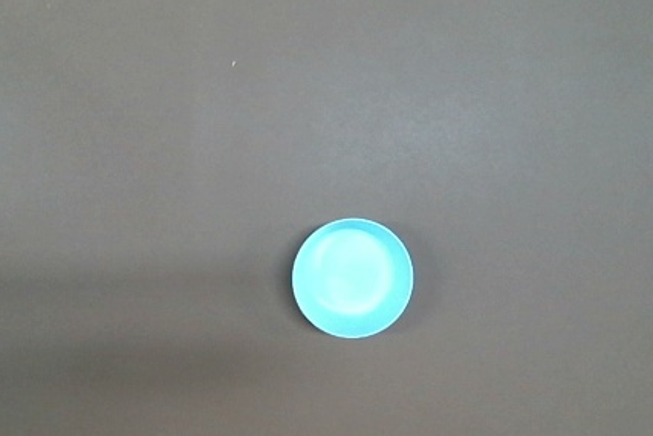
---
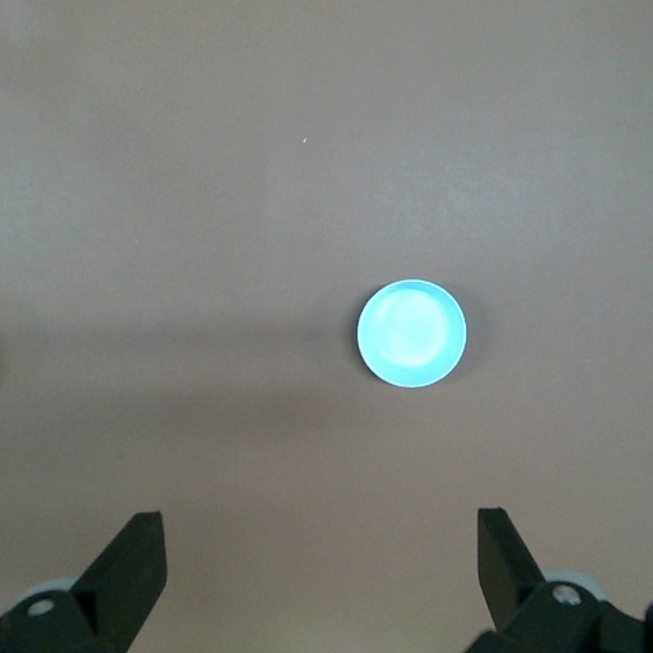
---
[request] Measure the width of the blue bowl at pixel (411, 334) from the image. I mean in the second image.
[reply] 124 mm
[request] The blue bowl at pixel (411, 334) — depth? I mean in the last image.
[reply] 623 mm
